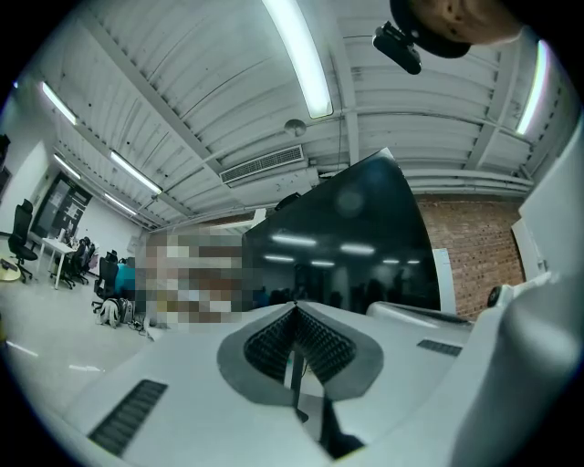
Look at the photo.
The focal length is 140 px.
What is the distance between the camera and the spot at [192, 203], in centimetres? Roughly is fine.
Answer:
283
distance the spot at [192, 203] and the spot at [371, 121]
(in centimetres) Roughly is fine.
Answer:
368
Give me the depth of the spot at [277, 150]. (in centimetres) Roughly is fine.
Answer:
161
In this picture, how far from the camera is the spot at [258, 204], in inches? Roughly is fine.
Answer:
85
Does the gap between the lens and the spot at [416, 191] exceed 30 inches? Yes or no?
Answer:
Yes.
